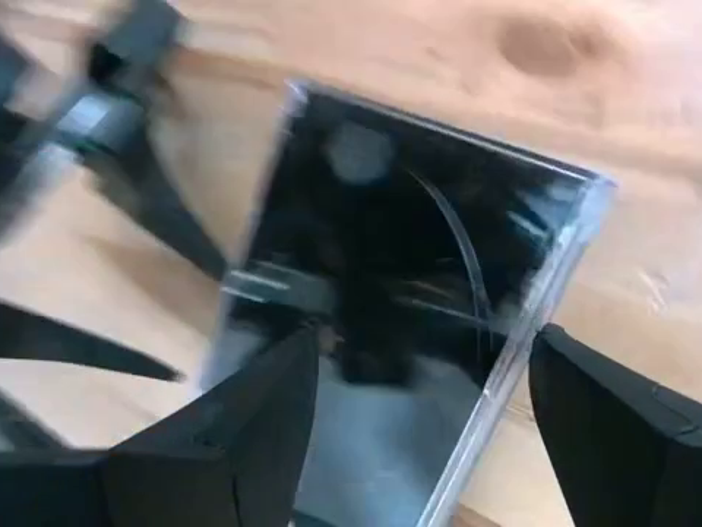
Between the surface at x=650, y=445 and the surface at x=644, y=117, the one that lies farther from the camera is the surface at x=644, y=117.
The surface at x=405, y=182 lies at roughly 15 centimeters from the camera.
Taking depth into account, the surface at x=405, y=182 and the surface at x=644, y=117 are 7 centimeters apart.
